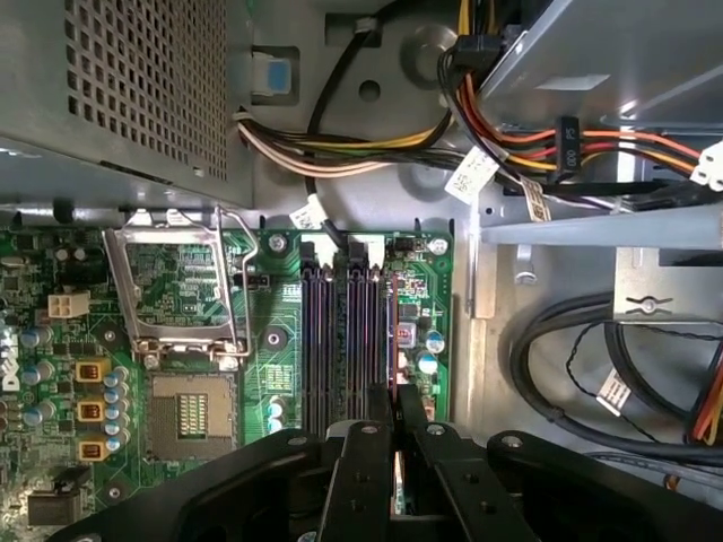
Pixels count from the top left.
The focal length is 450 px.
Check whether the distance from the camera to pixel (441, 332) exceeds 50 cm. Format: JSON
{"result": false}

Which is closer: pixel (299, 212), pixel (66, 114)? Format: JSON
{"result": "pixel (66, 114)"}

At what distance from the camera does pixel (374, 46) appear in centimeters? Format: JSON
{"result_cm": 20.3}

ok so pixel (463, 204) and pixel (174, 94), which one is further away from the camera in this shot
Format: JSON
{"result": "pixel (463, 204)"}

